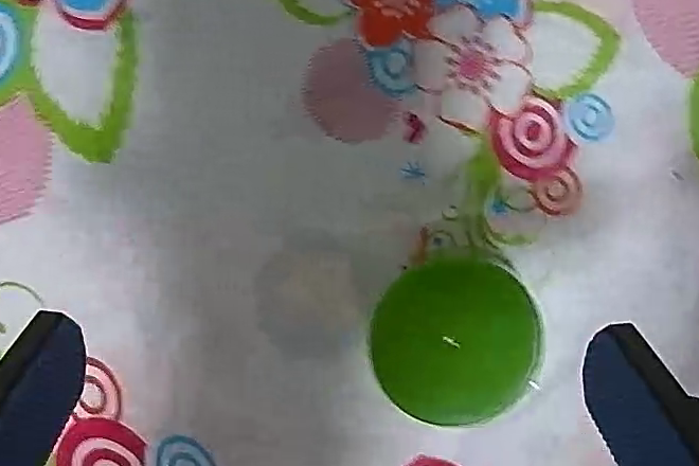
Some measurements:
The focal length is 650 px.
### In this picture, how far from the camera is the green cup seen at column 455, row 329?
I'd say 0.173 metres.

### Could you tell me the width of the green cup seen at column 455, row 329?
0.049 metres

